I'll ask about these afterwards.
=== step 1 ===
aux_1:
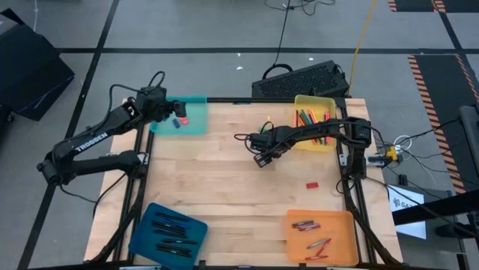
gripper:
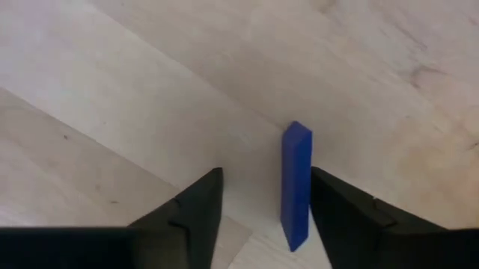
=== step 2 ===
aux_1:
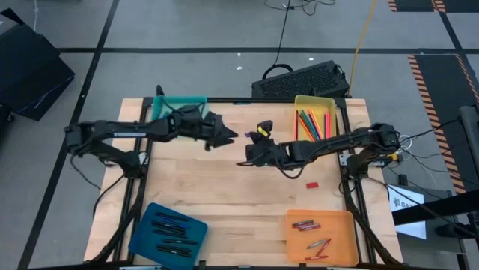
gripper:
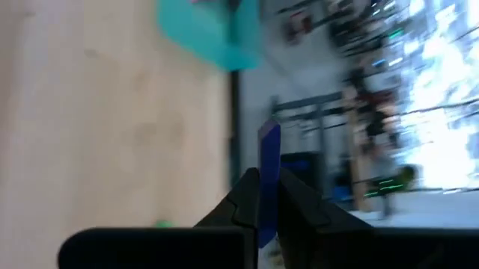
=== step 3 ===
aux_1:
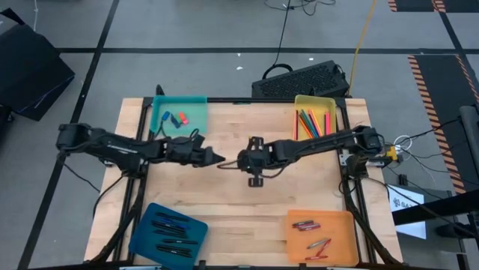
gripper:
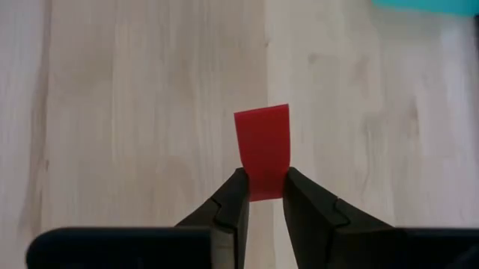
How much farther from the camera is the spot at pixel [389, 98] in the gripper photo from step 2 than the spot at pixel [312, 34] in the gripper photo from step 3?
3028 mm

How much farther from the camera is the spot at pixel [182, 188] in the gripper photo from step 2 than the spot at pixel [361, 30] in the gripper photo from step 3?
57 mm

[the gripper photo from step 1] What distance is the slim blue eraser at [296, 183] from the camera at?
roughly 91 mm

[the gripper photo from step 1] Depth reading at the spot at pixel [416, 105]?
roughly 102 mm

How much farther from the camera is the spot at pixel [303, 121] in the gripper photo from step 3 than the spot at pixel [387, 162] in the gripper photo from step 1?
136 mm

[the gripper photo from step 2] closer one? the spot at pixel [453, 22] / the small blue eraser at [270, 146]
the small blue eraser at [270, 146]

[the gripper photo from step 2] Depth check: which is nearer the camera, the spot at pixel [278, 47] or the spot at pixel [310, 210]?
the spot at pixel [310, 210]

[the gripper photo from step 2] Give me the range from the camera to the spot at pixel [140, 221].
roughly 270 mm

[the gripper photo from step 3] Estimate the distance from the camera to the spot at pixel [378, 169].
roughly 260 mm

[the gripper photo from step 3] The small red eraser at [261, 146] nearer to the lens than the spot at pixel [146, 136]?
yes

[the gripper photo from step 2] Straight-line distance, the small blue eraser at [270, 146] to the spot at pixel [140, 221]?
roughly 233 mm

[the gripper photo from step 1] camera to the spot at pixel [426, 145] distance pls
roughly 107 mm

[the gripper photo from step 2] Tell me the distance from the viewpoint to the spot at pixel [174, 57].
roughly 347 mm

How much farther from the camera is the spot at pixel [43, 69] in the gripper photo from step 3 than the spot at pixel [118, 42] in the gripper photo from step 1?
101 mm

